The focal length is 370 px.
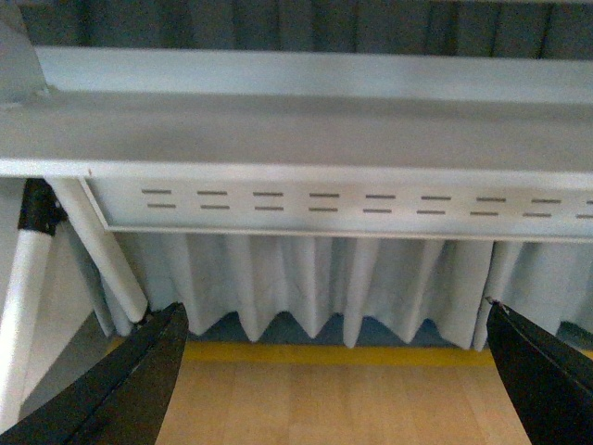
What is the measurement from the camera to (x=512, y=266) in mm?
695

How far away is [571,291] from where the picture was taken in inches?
29.23

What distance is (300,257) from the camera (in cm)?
72.8

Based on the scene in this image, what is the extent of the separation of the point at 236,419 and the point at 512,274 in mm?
607

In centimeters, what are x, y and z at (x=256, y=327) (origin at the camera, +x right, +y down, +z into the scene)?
(-8.3, 20.8, 77.0)

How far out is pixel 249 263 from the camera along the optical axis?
0.734 m

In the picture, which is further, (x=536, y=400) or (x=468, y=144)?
(x=468, y=144)

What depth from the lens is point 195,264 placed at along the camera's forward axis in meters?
0.745

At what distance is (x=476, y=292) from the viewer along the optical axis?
2.266ft

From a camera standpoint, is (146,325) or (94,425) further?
(146,325)

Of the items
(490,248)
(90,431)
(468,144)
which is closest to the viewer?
(90,431)

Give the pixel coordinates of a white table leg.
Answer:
[29, 314]

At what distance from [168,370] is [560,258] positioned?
0.806m

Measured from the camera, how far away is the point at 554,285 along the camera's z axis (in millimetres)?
702

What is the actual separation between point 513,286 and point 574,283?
0.114 meters

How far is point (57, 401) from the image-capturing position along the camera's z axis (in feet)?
0.213

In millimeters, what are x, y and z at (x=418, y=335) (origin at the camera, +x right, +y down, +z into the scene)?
(269, 236, 813)

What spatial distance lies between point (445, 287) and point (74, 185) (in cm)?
67.4
